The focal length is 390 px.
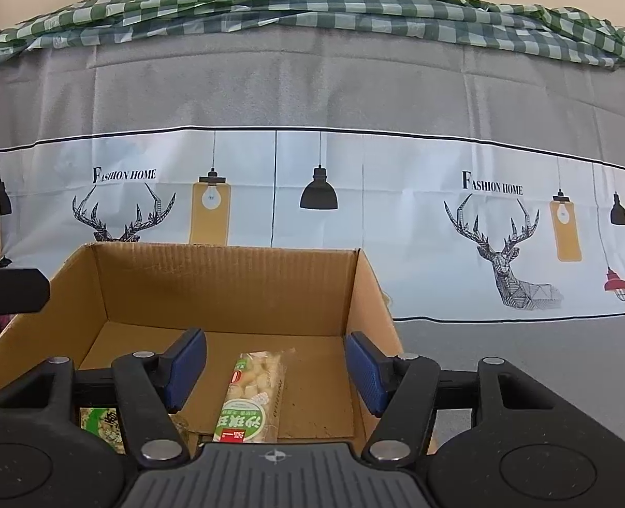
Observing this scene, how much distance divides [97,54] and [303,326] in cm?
55.7

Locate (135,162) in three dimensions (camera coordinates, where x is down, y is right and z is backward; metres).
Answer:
(-0.147, -0.282, -0.563)

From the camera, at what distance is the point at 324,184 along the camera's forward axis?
587mm

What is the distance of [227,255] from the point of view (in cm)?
35.4

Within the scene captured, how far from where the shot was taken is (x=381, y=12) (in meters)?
0.53

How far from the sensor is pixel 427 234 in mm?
581

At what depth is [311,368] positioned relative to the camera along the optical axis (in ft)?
1.19

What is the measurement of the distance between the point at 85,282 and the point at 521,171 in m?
0.67

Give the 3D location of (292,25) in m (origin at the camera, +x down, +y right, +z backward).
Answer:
(-0.363, -0.025, -0.539)

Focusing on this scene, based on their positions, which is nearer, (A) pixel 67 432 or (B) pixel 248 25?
(A) pixel 67 432

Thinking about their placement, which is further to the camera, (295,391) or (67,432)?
(295,391)

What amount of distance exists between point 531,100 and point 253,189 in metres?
0.53

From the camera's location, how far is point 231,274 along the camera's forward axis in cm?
36.4

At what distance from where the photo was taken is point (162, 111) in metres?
0.56

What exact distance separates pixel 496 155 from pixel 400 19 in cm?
27.7

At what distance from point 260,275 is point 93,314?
183 millimetres

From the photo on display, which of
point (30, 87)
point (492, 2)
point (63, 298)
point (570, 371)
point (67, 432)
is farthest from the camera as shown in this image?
point (492, 2)

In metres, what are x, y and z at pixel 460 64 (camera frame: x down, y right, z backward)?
(-0.321, 0.260, -0.574)

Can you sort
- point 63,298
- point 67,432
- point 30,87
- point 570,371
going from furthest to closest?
point 30,87, point 570,371, point 63,298, point 67,432

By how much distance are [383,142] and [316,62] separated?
0.17 meters

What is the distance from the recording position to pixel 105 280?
360 millimetres

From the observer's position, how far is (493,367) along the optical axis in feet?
0.28

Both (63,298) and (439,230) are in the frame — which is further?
(439,230)
